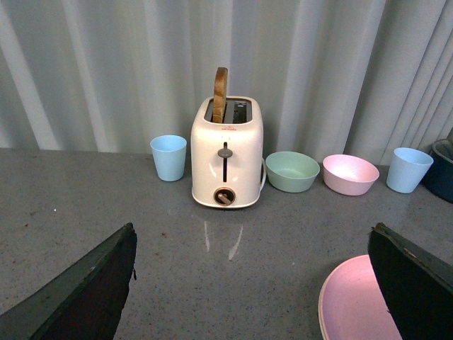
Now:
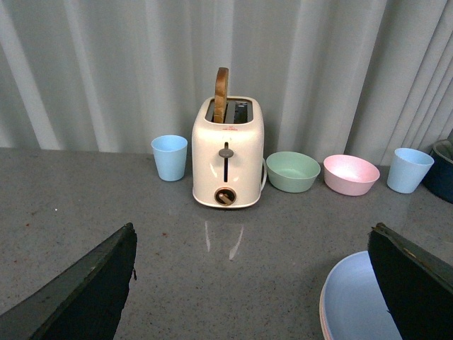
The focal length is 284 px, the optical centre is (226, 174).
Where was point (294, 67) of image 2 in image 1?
[293, 67]
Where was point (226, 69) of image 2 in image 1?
[225, 69]
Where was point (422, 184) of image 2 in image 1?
[421, 184]
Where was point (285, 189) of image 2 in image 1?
[284, 189]
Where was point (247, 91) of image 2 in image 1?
[246, 91]
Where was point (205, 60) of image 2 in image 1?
[204, 60]
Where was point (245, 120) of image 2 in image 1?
[245, 120]
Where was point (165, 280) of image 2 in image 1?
[165, 281]
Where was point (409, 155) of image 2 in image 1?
[408, 155]
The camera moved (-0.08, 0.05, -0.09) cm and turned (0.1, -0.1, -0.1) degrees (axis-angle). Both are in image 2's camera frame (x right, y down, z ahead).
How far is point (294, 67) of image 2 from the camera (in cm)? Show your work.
Match in image 1: (293, 67)
Lens distortion: small
Corrected for the turn = (293, 67) rotated by (-0.1, 0.1, 0.1) degrees = (294, 68)
Disparity in y = 68 - 67 = 1 px, too small to triangulate
Depth ≈ 60.7 cm
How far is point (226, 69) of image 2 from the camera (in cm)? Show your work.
Match in image 1: (225, 69)
Lens distortion: small
Corrected for the turn = (225, 69) rotated by (-0.1, 0.1, 0.1) degrees = (226, 70)
Disparity in y = 70 - 69 = 1 px, too small to triangulate
Depth ≈ 54.2 cm
